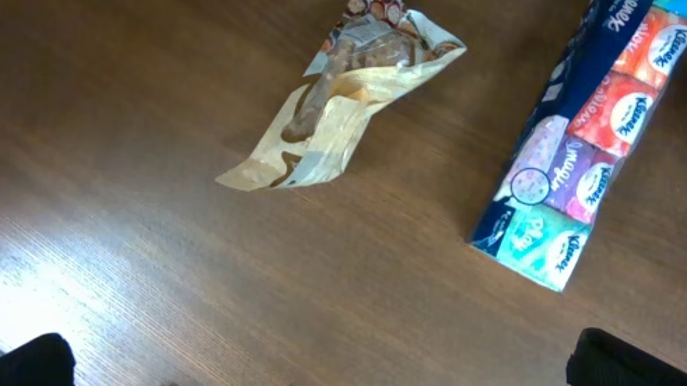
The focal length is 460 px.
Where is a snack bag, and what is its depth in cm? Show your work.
Position in the image: (389, 49)
Edge pixels: (291, 186), (414, 10)
Size in pixels = sqrt((414 - 291)**2 + (186 - 10)**2) = 215 px
Real size ~ 16.6 cm
Depth = focal length * real size / size in pixels = 460 * 16.6 / 215 = 35.5 cm
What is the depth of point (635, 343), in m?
0.368
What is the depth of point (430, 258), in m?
0.390
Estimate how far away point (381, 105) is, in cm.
37.7
